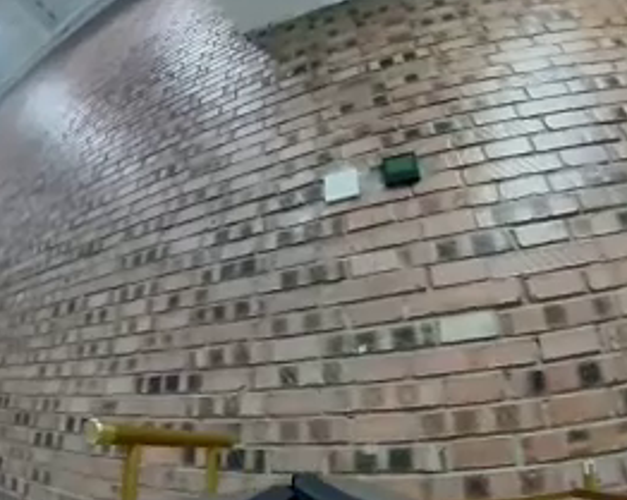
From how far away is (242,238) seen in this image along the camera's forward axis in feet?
3.24

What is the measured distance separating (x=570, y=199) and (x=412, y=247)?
0.38 m

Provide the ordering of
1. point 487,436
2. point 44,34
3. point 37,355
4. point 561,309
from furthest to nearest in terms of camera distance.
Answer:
point 44,34
point 37,355
point 561,309
point 487,436

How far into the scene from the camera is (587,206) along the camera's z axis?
2.317 ft

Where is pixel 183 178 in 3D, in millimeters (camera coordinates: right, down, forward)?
(-454, -261, 1229)

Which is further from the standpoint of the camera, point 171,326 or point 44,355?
point 44,355

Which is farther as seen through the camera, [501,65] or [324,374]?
[501,65]

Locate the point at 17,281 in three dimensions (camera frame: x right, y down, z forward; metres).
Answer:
(-1.396, 0.107, 1.404)

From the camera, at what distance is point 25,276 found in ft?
4.56

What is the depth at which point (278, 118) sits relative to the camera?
1.19 m

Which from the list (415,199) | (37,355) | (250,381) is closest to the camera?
(250,381)

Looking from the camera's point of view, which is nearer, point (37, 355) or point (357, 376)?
point (357, 376)

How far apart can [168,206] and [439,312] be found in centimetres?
92.4

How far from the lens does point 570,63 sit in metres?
0.91

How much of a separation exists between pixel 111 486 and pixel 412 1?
193.7 centimetres

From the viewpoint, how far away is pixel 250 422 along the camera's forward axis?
28.51 inches

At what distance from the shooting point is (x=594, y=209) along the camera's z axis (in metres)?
0.70

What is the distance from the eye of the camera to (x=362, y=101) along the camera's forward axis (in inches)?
42.98

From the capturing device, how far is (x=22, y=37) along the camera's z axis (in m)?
4.05

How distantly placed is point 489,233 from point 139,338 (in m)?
0.95

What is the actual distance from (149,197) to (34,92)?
10.786 feet

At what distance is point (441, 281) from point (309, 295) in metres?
0.29

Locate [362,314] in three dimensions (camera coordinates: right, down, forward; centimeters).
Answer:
(10.6, 13.7, 76.3)
